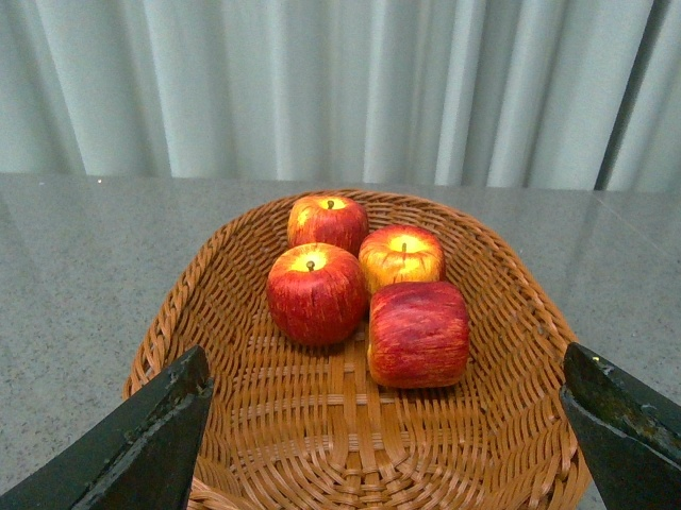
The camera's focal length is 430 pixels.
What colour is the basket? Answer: The basket is brown.
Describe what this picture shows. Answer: A woven basket holding four apples sits on a grey speckled surface in front of a pale curtain, with dark gripper fingers at the lower edges.
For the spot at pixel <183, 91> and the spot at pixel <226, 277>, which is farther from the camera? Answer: spot at pixel <183, 91>
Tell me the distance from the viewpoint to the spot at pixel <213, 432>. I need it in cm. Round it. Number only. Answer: 24
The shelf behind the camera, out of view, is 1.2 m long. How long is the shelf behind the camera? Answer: 1.2 m
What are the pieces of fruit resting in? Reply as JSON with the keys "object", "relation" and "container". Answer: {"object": "fruit", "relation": "in", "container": "wicker basket"}
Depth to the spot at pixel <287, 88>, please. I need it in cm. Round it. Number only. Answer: 59
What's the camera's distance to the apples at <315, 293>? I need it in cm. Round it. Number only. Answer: 27
